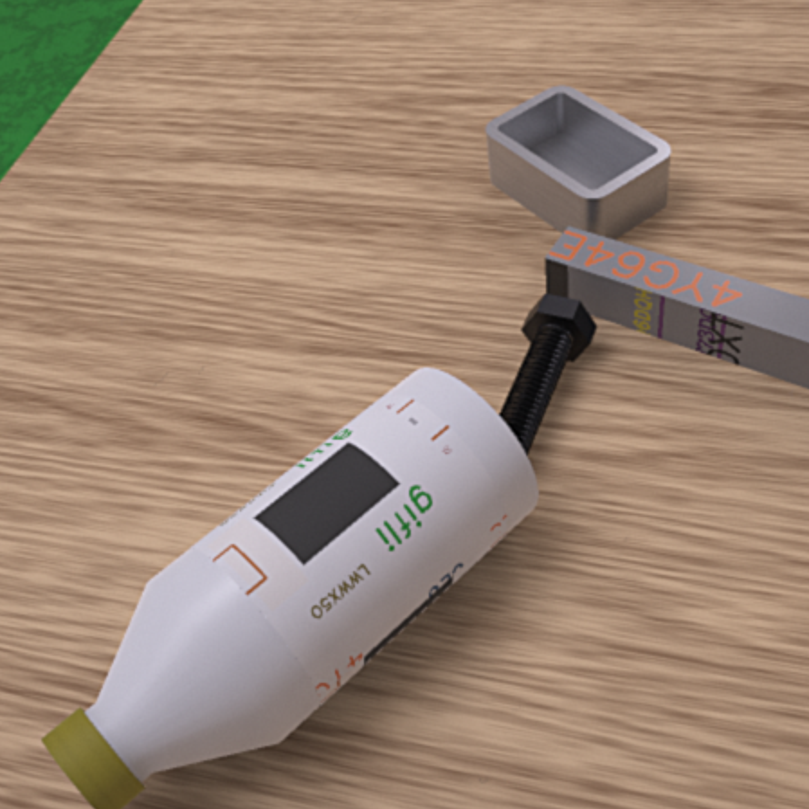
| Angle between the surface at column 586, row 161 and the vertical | 89° |
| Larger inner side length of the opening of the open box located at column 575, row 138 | 6.5 cm |
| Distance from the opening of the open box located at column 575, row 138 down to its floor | 2.3 cm |
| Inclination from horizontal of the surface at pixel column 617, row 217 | 90° |
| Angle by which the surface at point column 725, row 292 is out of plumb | 90° |
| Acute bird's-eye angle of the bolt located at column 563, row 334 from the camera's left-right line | 67° |
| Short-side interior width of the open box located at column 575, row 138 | 4.1 cm |
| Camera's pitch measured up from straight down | 41° |
